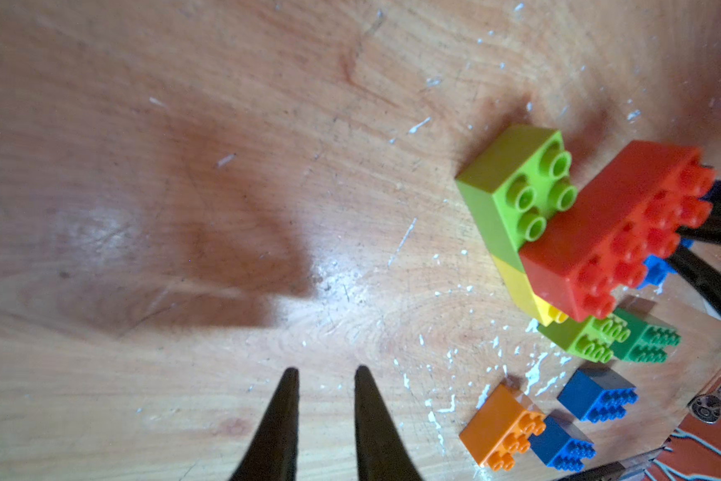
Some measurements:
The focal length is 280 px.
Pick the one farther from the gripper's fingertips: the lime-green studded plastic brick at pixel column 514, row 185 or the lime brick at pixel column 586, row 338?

the lime brick

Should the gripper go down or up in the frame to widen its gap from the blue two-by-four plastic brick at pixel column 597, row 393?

up

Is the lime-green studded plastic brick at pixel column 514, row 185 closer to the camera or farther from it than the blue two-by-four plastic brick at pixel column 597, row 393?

closer

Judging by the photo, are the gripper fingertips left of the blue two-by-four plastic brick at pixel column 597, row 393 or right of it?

left

